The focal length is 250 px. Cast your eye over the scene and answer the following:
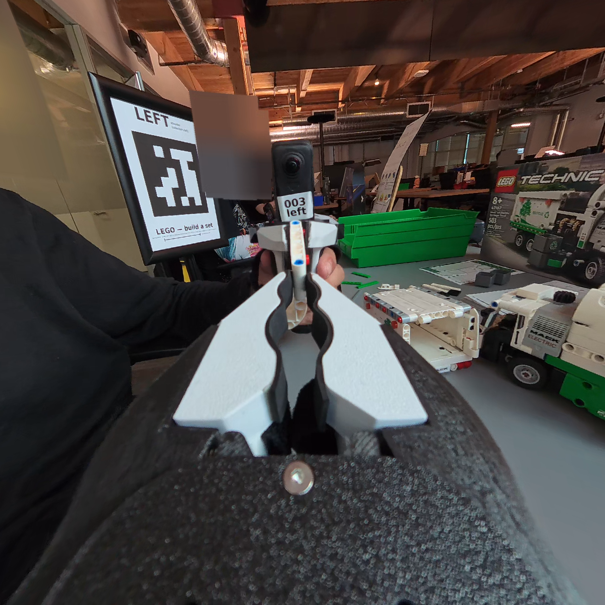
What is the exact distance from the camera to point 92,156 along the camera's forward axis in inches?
92.16

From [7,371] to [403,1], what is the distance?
492.8 cm

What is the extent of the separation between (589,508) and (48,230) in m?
0.563

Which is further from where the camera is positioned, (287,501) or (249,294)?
(249,294)

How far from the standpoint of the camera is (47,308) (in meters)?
0.286

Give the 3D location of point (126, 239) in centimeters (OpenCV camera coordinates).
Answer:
(-187.8, -67.0, 270.4)

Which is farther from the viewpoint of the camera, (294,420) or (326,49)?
(326,49)

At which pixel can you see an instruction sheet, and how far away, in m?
(464, 270), 0.524 m

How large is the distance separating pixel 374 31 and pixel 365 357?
4703 millimetres

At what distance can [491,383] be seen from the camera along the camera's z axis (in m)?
0.237

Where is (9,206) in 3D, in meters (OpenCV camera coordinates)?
(-0.343, -0.112, 0.297)

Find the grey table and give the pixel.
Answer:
(491, 425)

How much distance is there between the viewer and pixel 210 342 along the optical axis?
8.8 centimetres

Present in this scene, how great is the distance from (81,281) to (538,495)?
495mm

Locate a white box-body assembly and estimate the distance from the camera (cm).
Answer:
(422, 314), 24.1 cm

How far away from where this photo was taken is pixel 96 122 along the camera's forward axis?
2.432m

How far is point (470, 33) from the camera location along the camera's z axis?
129.15 inches

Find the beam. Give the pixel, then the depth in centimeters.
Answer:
(297, 271), 13.5 centimeters

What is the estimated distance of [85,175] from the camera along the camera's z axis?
2251 mm

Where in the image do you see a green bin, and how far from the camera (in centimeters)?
[406, 235], 57.9 centimeters

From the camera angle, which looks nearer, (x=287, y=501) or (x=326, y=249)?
(x=287, y=501)

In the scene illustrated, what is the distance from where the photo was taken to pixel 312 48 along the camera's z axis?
320.6cm
